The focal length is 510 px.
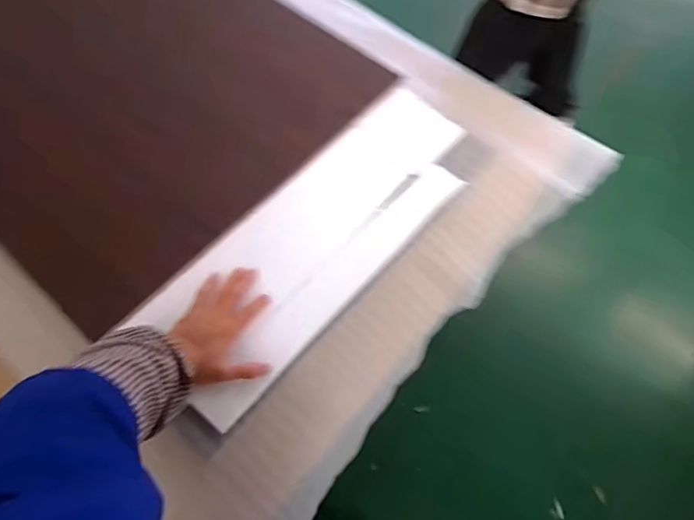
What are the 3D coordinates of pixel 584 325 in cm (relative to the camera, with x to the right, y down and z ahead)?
(101.2, 28.2, 228.5)

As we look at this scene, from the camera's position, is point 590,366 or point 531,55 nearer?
point 531,55

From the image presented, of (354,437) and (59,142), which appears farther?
(59,142)

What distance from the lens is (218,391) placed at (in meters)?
0.607

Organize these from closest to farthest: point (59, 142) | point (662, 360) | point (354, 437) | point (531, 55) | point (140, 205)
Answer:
point (354, 437) → point (59, 142) → point (140, 205) → point (531, 55) → point (662, 360)

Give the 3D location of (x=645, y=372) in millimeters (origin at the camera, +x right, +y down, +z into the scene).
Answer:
(1174, 445, 2126)

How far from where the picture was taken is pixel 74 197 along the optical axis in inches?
50.04

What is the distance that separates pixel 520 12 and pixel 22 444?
1373mm

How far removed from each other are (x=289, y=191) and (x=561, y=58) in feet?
4.492

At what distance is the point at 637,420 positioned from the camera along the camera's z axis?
209.9cm

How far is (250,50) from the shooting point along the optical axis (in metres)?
1.536

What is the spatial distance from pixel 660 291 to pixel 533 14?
4.446 feet

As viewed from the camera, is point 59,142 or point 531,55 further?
point 531,55

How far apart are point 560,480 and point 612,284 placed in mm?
837

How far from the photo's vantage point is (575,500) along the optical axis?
2.034 metres

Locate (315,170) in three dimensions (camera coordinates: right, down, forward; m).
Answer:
(-0.049, -0.136, 0.783)

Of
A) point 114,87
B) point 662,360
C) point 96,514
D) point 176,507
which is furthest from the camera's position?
point 662,360

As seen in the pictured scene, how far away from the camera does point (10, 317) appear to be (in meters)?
1.286

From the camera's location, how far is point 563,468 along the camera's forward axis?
86.00 inches

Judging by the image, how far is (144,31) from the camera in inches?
51.27

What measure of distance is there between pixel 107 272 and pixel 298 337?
3.401ft

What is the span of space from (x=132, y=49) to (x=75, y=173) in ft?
1.165

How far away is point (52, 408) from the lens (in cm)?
34.7
